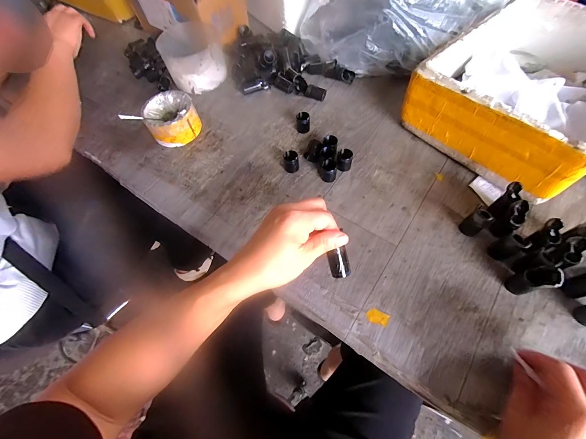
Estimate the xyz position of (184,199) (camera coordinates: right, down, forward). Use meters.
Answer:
(-0.168, -0.032, 0.423)

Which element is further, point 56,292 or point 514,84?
point 56,292

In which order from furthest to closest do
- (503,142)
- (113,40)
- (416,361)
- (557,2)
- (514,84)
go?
(113,40) → (557,2) → (514,84) → (503,142) → (416,361)

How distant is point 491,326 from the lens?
12.19 inches

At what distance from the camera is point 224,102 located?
0.524 m

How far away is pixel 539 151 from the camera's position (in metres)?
0.314

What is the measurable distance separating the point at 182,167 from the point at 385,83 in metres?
0.404

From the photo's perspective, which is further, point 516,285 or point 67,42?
point 67,42

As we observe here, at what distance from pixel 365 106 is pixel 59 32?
0.583 metres

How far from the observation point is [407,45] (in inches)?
17.57

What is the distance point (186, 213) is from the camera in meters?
0.409

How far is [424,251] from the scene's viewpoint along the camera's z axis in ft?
1.172

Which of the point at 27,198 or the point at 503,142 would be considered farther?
the point at 27,198

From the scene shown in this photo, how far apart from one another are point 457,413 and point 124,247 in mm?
720

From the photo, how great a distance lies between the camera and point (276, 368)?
100.8 centimetres

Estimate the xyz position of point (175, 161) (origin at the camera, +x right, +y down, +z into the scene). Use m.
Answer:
(-0.200, -0.100, 0.464)

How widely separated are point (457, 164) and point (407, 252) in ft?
0.556

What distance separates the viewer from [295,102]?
504 mm

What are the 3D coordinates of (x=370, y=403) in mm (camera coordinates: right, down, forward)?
(116, 275, 412)

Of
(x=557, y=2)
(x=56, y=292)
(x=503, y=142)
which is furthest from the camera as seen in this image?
(x=56, y=292)

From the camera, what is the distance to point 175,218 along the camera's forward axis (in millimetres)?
409

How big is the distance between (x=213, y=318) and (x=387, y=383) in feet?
0.991

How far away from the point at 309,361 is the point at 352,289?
2.634 feet
